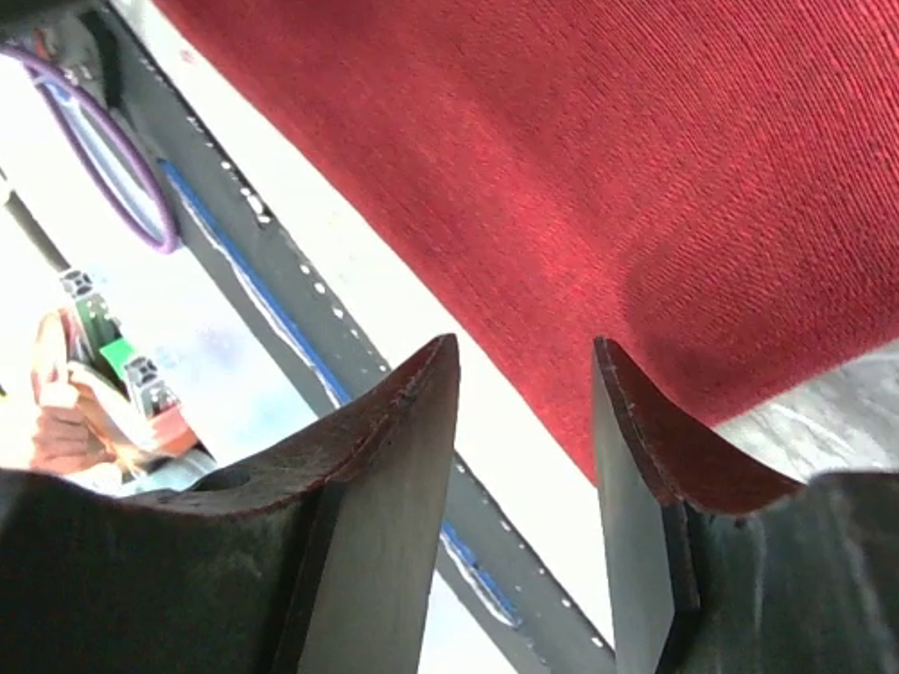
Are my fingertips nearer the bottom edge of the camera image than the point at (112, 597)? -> no
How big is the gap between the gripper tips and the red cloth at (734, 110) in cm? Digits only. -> 6.5
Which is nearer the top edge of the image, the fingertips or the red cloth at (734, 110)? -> the red cloth at (734, 110)
